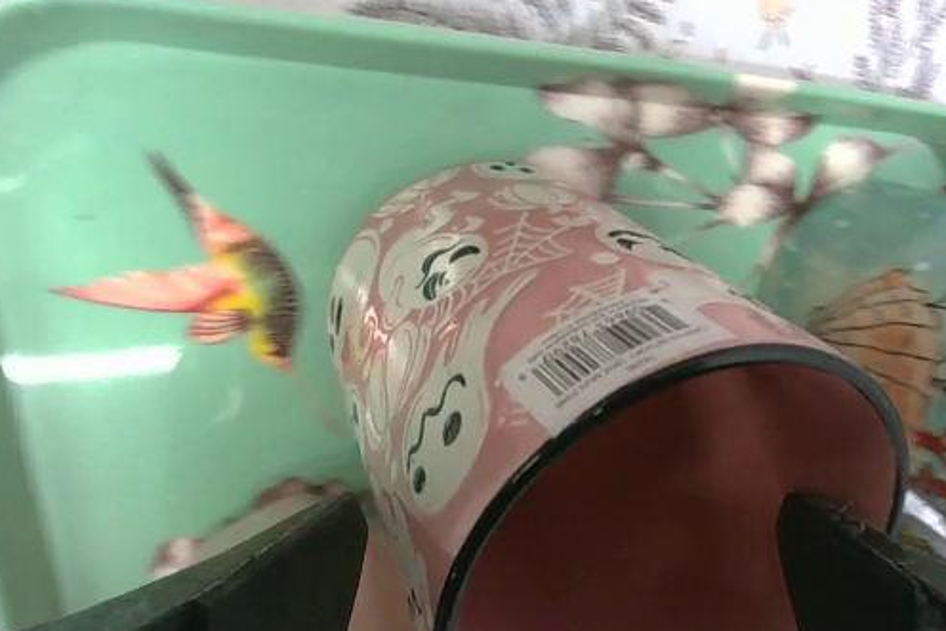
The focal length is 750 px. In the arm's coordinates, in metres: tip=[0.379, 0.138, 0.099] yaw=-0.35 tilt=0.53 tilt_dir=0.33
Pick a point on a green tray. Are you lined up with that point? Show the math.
Green tray: at (115, 435)
Spot straight below the gripper: (443, 344)
Offset right in the picture: about -0.087 m
Offset up in the picture: about -0.008 m
Picture right, in the arm's axes = (cos(yaw), sin(yaw)) = (cos(-0.35), sin(-0.35)) = (0.939, -0.343)
Picture up, in the arm's axes = (-sin(yaw), cos(yaw)) = (0.343, 0.939)
Move = offset right * picture right + offset up * picture up = -0.087 * (0.939, -0.343) + (-0.008) * (0.343, 0.939) = (-0.084, 0.022) m
Target = tip + move = (0.379, 0.138) + (-0.084, 0.022) = (0.295, 0.160) m
Length of the move = sqrt((-0.084)^2 + 0.022^2) = 0.087 m
Lined up (within 0.02 m)? 0.087 >= 0.02, so no
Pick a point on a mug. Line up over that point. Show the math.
Mug: at (597, 397)
Spot straight below the gripper: (443, 344)
Offset right in the picture: about -0.008 m (measured in the arm's xy plane; from this camera angle, the point appears right of the landing spot)
Offset up in the picture: about 0.045 m (measured in the arm's xy plane; from this camera angle, the point appears below the landing spot)
Picture right, in the arm's axes = (cos(yaw), sin(yaw)) = (cos(-0.35), sin(-0.35)) = (0.939, -0.343)
Picture up, in the arm's axes = (-sin(yaw), cos(yaw)) = (0.343, 0.939)
Move = offset right * picture right + offset up * picture up = -0.008 * (0.939, -0.343) + 0.045 * (0.343, 0.939) = (0.008, 0.045) m
Target = tip + move = (0.379, 0.138) + (0.008, 0.045) = (0.387, 0.183) m
Length of the move = sqrt(0.008^2 + 0.045^2) = 0.046 m
Lined up before moving (within 0.02 m)? 0.046 >= 0.02, so no
